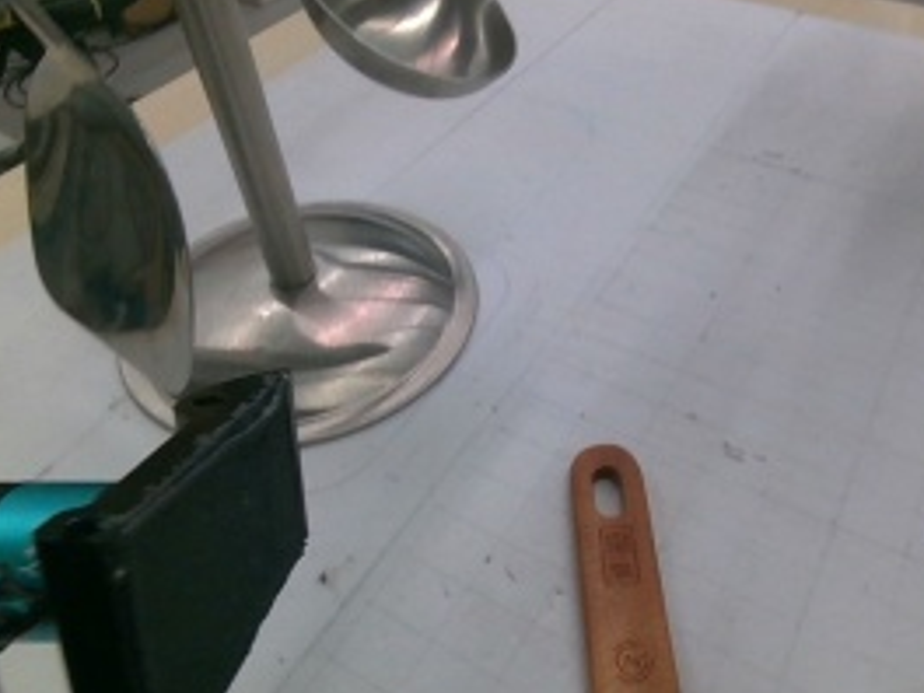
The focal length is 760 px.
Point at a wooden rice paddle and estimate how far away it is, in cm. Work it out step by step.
Location: (631, 663)
Edges: (587, 623), (664, 616)
Apparent size = sqrt((664 - 587)^2 + (623 - 616)^2) = 77 px
Real size: about 2.3 cm
Depth = focal length * real size / apparent size = 760 * 2.3 / 77 = 22.7 cm
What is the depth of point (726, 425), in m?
0.283
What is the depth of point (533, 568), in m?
0.244
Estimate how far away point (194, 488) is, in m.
0.073
